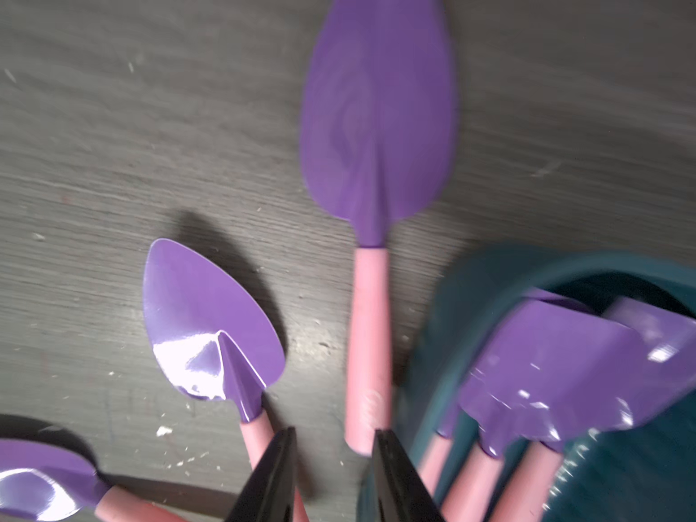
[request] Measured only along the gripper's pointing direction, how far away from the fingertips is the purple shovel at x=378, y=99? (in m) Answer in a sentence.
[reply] In the gripper's forward direction, the gap from the tips to the purple shovel at x=378, y=99 measures 0.09 m.
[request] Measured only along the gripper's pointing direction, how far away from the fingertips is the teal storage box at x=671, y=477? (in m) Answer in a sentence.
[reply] In the gripper's forward direction, the gap from the tips to the teal storage box at x=671, y=477 measures 0.04 m.
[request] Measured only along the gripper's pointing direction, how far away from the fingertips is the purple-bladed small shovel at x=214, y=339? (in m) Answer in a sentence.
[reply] In the gripper's forward direction, the gap from the tips to the purple-bladed small shovel at x=214, y=339 measures 0.07 m.
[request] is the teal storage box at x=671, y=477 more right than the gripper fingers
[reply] Yep
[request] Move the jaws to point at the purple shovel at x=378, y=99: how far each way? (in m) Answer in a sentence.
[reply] Pointing the fingers straight at the purple shovel at x=378, y=99 calls for a shift of 0.02 m to the right and 0.09 m up.
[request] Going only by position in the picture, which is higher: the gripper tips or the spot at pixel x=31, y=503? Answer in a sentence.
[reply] The gripper tips are higher in the picture.
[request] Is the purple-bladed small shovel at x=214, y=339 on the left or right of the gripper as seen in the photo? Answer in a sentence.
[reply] With respect to the fingers, the purple-bladed small shovel at x=214, y=339 is located on the left.
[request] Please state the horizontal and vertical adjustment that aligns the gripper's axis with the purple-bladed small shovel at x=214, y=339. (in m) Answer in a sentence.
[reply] The sideways and vertical offset from the gripper's axis to the purple-bladed small shovel at x=214, y=339 is 0.07 m to the left and 0.02 m down.
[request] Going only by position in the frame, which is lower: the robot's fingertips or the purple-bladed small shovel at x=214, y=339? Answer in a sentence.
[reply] The robot's fingertips are lower in the frame.
